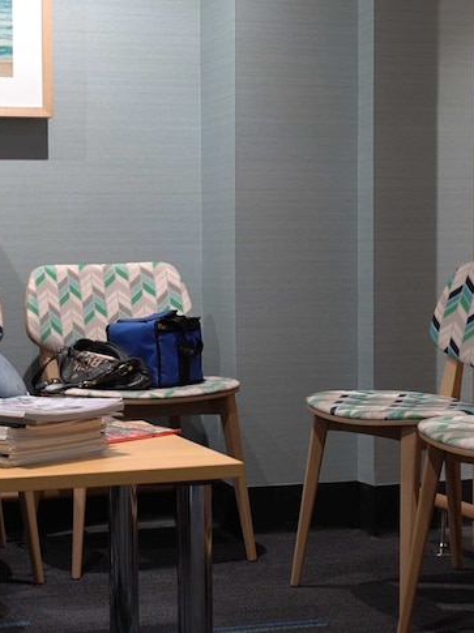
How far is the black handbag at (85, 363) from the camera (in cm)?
316.6
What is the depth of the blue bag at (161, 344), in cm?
323.4
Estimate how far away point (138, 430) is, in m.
2.137
